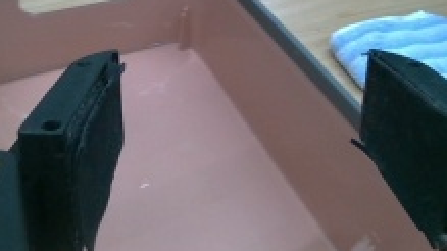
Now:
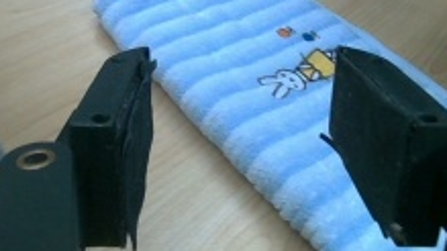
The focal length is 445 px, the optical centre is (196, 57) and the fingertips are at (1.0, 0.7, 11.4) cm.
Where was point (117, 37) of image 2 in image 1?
[352, 69]
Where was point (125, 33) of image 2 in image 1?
[361, 68]
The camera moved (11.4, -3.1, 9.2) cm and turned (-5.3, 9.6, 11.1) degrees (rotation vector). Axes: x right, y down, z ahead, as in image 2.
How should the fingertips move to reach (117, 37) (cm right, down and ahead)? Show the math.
In image 1: (352, 69)
Lens distortion: small
Without the rotation = (352, 69) rotated by (5.3, -9.6, -11.1) degrees = (269, 6)
Parallax in x = 269 − 117 = 152 px
Pixels from centre = 269 − 196 = 73 px
Depth = (focal length × move right − pixels from centre × move ahead) ÷ parallax = (445 × 11.4 − 73 × 9.2) ÷ 152 = (5073 − 671.6) ÷ 152 = 4401.4 ÷ 152 = 29.0 cm
Right of the camera = (x − centre x) × depth ÷ focal length = (117 − 196) × 29.0 ÷ 445 = -5.1 cm
Down from the camera = (y − centre y) × depth ÷ focal length = (37 − 57) × 29.0 ÷ 445 = -1.3 cm
Offset = (right, down, depth) − fingertips = (-5.1, -1.3, 29.0) − (1.0, 0.7, 11.4) = (-6.1, -2.0, 17.6) cm
Between the fingers? no
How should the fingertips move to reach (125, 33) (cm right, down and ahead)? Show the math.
In image 1: (361, 68)
Lens distortion: small
Without the rotation = (361, 68) rotated by (5.3, -9.6, -11.1) degrees = (277, 4)
Parallax in x = 277 − 125 = 152 px
Pixels from centre = 277 − 196 = 81 px
Depth = (focal length × move right − pixels from centre × move ahead) ÷ parallax = (445 × 11.4 − 81 × 9.2) ÷ 152 = (5073 − 745.2) ÷ 152 = 4327.8 ÷ 152 = 28.5 cm
Right of the camera = (x − centre x) × depth ÷ focal length = (125 − 196) × 28.5 ÷ 445 = -4.5 cm
Down from the camera = (y − centre y) × depth ÷ focal length = (33 − 57) × 28.5 ÷ 445 = -1.5 cm
Offset = (right, down, depth) − fingertips = (-4.5, -1.5, 28.5) − (1.0, 0.7, 11.4) = (-5.5, -2.2, 17.1) cm
Between the fingers? no
